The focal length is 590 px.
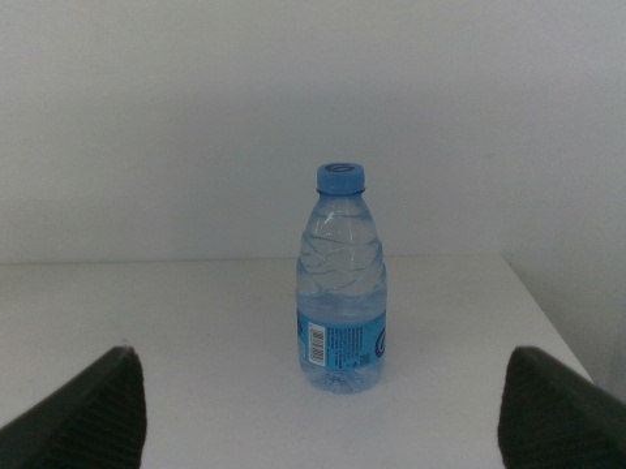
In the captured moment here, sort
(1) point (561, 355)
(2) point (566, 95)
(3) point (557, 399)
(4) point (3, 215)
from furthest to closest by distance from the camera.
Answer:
(4) point (3, 215) > (2) point (566, 95) > (1) point (561, 355) > (3) point (557, 399)

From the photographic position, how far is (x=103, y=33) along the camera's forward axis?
21.45 inches

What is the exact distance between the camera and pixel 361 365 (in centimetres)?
41.5

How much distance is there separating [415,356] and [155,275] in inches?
11.34

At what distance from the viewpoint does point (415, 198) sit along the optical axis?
616 mm

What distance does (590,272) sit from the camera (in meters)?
0.651

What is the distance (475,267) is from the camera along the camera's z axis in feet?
2.044

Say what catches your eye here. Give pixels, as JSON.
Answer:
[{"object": "water bottle", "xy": [341, 282]}]

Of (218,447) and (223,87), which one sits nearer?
(218,447)

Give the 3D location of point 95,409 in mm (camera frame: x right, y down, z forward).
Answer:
(-35, 28, 92)

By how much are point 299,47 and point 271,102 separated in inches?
2.25

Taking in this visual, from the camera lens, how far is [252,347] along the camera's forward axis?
1.578 feet

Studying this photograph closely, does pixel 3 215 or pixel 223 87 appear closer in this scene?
pixel 223 87

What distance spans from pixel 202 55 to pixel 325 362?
317 millimetres

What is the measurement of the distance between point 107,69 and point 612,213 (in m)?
0.526

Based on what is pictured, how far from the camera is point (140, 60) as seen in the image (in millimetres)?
555

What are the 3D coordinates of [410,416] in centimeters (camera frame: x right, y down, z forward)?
(6.5, 12.2, 40.0)

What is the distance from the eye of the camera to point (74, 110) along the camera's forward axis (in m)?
0.573
